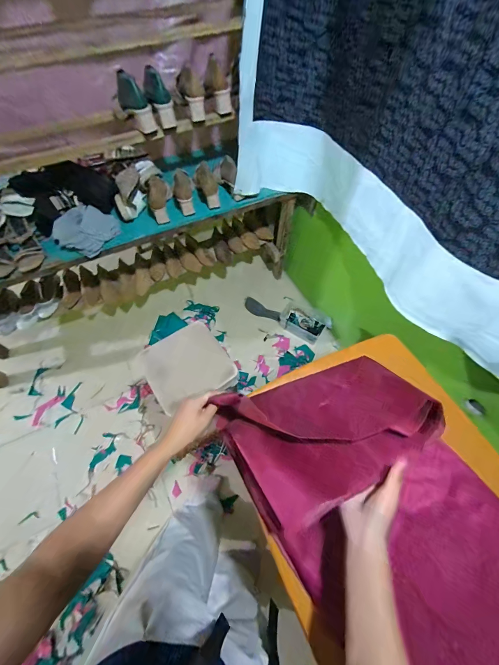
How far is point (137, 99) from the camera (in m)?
0.785
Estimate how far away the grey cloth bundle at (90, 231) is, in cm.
95.7
